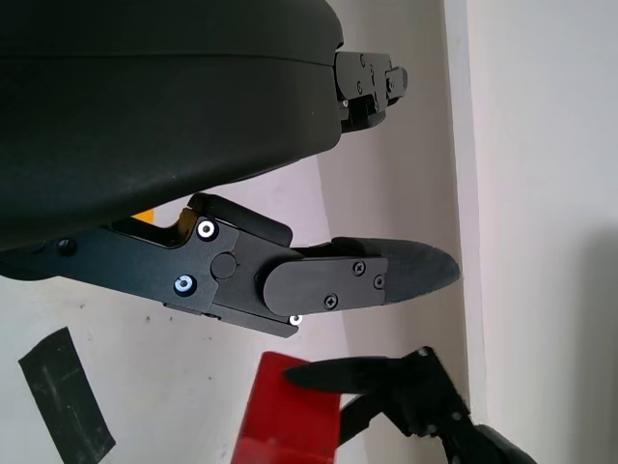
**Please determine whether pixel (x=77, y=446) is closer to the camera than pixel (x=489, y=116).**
yes

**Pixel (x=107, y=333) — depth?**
0.229 meters

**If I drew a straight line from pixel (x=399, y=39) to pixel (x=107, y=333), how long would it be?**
0.557 meters

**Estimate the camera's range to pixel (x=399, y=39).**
0.573 meters

